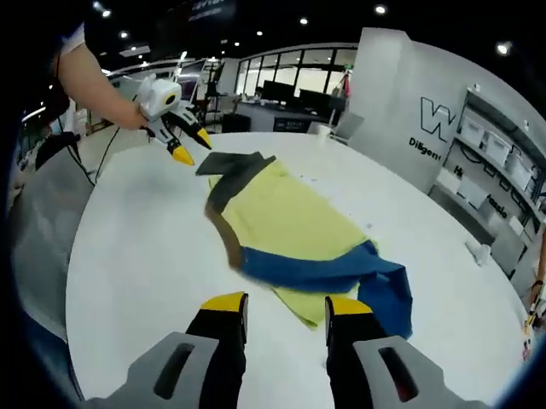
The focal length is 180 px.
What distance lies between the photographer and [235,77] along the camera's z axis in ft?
16.106

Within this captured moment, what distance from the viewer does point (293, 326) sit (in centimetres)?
18.0

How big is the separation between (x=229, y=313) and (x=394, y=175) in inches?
36.23

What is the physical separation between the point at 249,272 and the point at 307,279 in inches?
2.98

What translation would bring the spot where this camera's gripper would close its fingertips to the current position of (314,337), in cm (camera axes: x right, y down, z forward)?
(2.4, 8.9, 4.3)

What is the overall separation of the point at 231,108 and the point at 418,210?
4918mm

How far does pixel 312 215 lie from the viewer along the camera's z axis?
35.0 cm

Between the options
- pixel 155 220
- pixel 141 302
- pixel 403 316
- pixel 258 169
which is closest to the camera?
pixel 141 302

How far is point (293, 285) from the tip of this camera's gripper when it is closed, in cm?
9.8

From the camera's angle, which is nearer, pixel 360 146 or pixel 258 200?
pixel 258 200

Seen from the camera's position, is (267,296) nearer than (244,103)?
Yes

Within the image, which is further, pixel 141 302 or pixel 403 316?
pixel 403 316

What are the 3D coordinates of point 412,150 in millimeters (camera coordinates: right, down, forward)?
(1726, -842, 1867)

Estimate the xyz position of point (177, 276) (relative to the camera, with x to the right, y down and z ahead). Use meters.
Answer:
(-0.140, 0.083, 0.197)

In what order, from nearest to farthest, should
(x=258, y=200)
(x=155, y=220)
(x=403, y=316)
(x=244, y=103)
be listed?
(x=403, y=316), (x=155, y=220), (x=258, y=200), (x=244, y=103)

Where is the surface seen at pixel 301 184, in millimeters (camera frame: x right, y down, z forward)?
(44, -69, 434)

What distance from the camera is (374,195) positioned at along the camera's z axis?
50.1 cm

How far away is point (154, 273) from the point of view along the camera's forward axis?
0.190 metres

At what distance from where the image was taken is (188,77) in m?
0.614

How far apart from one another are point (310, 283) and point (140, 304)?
0.223 m

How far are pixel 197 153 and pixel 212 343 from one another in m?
0.576

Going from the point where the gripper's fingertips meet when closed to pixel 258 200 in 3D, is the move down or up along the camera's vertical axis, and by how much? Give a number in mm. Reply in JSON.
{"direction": "up", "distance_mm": 80}

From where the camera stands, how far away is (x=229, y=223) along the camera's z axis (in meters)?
0.292

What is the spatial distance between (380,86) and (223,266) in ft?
9.077

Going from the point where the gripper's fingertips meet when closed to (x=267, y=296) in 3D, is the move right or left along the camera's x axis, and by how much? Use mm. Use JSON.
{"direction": "left", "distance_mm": 31}

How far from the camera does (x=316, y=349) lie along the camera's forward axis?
0.519 ft

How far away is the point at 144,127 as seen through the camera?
0.244 metres
